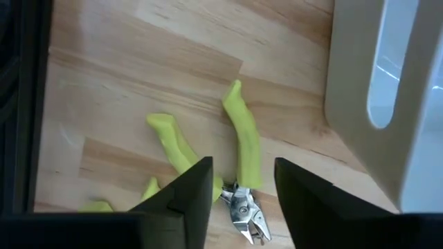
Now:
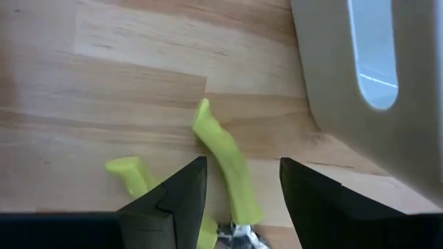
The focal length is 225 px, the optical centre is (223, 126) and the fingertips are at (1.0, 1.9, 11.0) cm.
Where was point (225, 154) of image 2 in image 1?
[244, 130]
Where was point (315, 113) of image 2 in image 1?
[327, 112]
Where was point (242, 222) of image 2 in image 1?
[244, 184]
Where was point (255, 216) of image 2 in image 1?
[256, 183]
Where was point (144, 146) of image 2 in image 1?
[179, 108]
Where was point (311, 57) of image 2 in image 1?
[337, 64]
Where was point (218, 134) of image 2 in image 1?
[242, 114]
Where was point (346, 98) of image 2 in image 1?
[355, 111]
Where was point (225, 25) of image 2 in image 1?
[270, 18]
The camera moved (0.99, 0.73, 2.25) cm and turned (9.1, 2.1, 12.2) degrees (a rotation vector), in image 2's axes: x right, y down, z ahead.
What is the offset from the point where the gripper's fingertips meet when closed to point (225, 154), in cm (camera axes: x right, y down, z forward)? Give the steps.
Match in image 1: (244, 130)
Lens distortion: small
With the camera's turn undone = (244, 130) rotated by (-9.1, -2.1, -12.2) degrees = (240, 162)
Disparity in x = 240 - 225 = 15 px
Pixels from centre = 240 - 223 = 17 px
Depth = (focal length * move right - pixels from centre * move ahead) / disparity = (225 * 0.99 - 17 * 2.25) / 15 = (222.75 - 38.25) / 15 = 184.5 / 15 = 12.3 cm
Right of the camera = (x - centre x) * depth / focal length = (225 - 223) * 12.3 / 225 = 0.1 cm
Down from the camera = (y - centre y) * depth / focal length = (154 - 126) * 12.3 / 225 = 1.5 cm
From the fingertips = (right, down, depth) - fingertips = (0.1, 1.5, 12.3) - (1.0, 1.9, 11.0) = (-0.9, -0.4, 1.3) cm
If I closed now, would that point be between the fingertips? maybe
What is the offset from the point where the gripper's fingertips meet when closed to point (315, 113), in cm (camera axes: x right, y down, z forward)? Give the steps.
Match in image 1: (327, 112)
Lens distortion: small, but there's too little parallax to triangulate reliably
Depth ~ 12.6 cm
Right of the camera = (x - centre x) * depth / focal length = (315 - 223) * 12.6 / 225 = 5.2 cm
Down from the camera = (y - centre y) * depth / focal length = (113 - 126) * 12.6 / 225 = -0.7 cm
From the fingertips = (right, down, depth) - fingertips = (5.2, -0.7, 12.6) - (1.0, 1.9, 11.0) = (4.2, -2.6, 1.6) cm
If I closed now, would that point be between the fingertips? no
